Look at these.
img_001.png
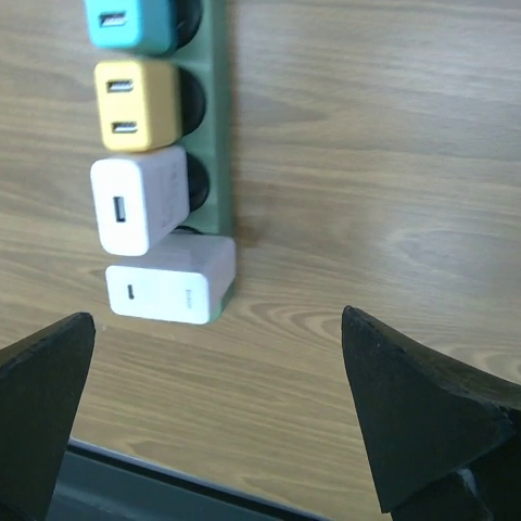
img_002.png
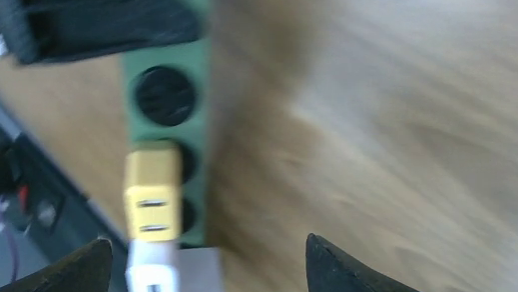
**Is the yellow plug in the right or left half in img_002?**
left

